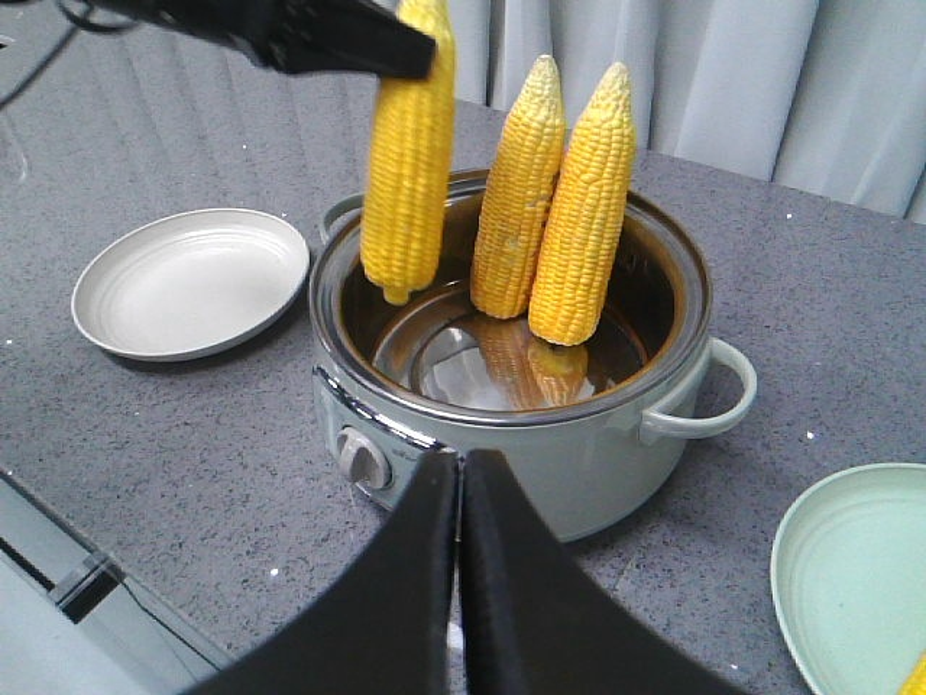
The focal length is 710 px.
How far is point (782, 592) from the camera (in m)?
0.390
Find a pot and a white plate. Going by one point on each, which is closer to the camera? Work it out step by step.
Pot: pixel (589, 420), depth ≈ 34.9 cm
White plate: pixel (197, 281), depth ≈ 64.8 cm
Depths: 34.9 < 64.8
Closer to the camera: pot
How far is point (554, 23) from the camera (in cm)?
77.3
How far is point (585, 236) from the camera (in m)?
0.447
